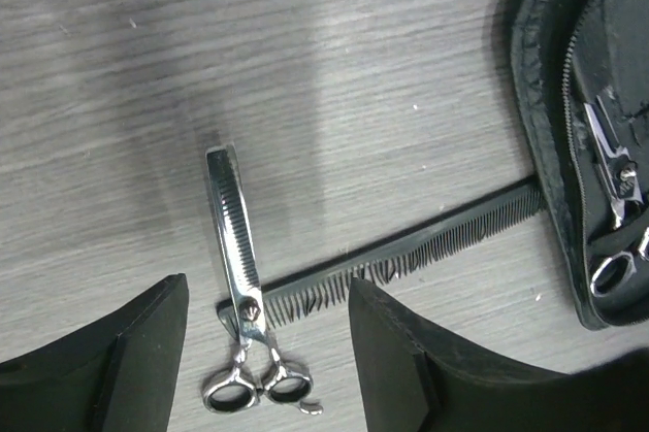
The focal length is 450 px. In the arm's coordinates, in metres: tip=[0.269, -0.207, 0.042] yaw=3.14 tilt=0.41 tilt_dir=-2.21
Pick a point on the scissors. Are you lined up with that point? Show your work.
Scissors: at (233, 392)
Where the gripper would land: (247, 242)
Error right in the picture ≈ -0.009 m
Error up in the picture ≈ -0.090 m
Picture right, in the arm's axes = (cos(yaw), sin(yaw)) = (cos(3.14), sin(3.14)) = (-1.000, 0.002)
Picture up, in the arm's axes = (-sin(yaw), cos(yaw)) = (-0.002, -1.000)
Move = error right × picture right + error up × picture up = -0.009 × (-1.000, 0.002) + (-0.090) × (-0.002, -1.000) = (0.009, 0.090) m
Target = tip + move = (0.269, -0.207) + (0.009, 0.090) = (0.278, -0.117) m
Length of the move = √(0.009² + 0.090²) = 0.090 m
Lined up (within 0.02 m)? 0.090 ≥ 0.02, so no
